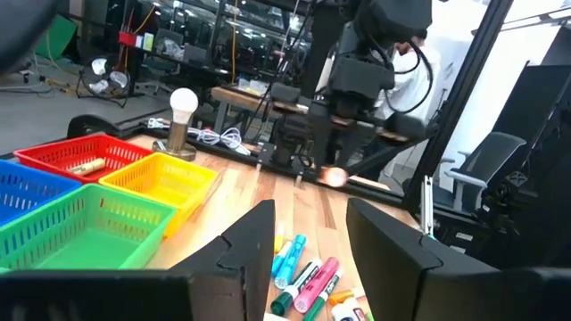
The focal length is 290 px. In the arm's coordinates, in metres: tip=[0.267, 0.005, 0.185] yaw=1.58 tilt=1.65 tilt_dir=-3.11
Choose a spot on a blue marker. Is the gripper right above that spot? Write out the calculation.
Blue marker: pixel (284, 276)
Going straight down, the gripper lands: below the image
Offset right in the image: about 0.031 m
Offset up in the image: about 0.210 m
Image right, in the arm's axes = (cos(yaw), sin(yaw)) = (cos(1.58), sin(1.58)) = (-0.009, 1.000)
Image up, in the arm's axes = (-sin(yaw), cos(yaw)) = (-1.000, -0.009)
Move = offset right * image right + offset up * image up = 0.031 * (-0.009, 1.000) + 0.210 * (-1.000, -0.009) = (-0.210, 0.029) m
New position = tip + move = (0.267, 0.005) + (-0.210, 0.029) = (0.057, 0.034) m
Length of the move = sqrt((-0.210)^2 + 0.029^2) = 0.212 m
Lined up (within 0.02 m)? 0.212 >= 0.02, so no
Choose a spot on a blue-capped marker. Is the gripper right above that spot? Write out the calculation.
Blue-capped marker: pixel (280, 257)
Going straight down, the gripper lands: below the image
Offset right in the image: about 0.025 m
Offset up in the image: about 0.258 m
Image right, in the arm's axes = (cos(yaw), sin(yaw)) = (cos(1.58), sin(1.58)) = (-0.009, 1.000)
Image up, in the arm's axes = (-sin(yaw), cos(yaw)) = (-1.000, -0.009)
Move = offset right * image right + offset up * image up = 0.025 * (-0.009, 1.000) + 0.258 * (-1.000, -0.009) = (-0.258, 0.023) m
New position = tip + move = (0.267, 0.005) + (-0.258, 0.023) = (0.009, 0.028) m
Length of the move = sqrt((-0.258)^2 + 0.023^2) = 0.259 m
Lined up (within 0.02 m)? 0.259 >= 0.02, so no
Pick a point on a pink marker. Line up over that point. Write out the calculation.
Pink marker: pixel (308, 295)
Going straight down, the gripper lands: below the image
Offset right in the image: about 0.062 m
Offset up in the image: about 0.191 m
Image right, in the arm's axes = (cos(yaw), sin(yaw)) = (cos(1.58), sin(1.58)) = (-0.009, 1.000)
Image up, in the arm's axes = (-sin(yaw), cos(yaw)) = (-1.000, -0.009)
Move = offset right * image right + offset up * image up = 0.062 * (-0.009, 1.000) + 0.191 * (-1.000, -0.009) = (-0.192, 0.060) m
New position = tip + move = (0.267, 0.005) + (-0.192, 0.060) = (0.075, 0.065) m
Length of the move = sqrt((-0.192)^2 + 0.060^2) = 0.201 m
Lined up before moving (within 0.02 m)? 0.201 >= 0.02, so no
